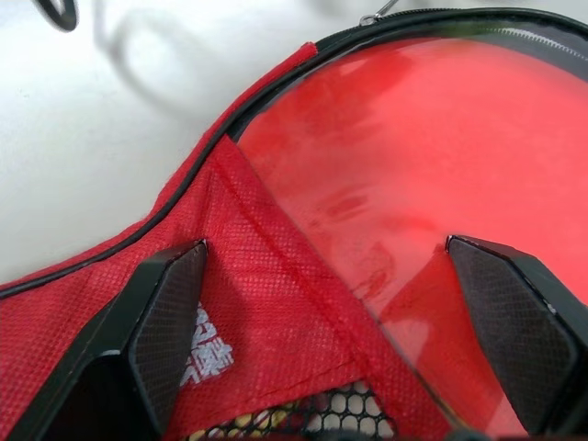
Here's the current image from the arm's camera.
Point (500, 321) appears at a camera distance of 3.0 inches.
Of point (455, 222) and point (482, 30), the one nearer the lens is point (455, 222).
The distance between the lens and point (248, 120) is 4.6 inches.
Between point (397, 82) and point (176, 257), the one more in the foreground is point (176, 257).
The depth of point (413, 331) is 3.8 inches.
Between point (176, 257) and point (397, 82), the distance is 3.7 inches.
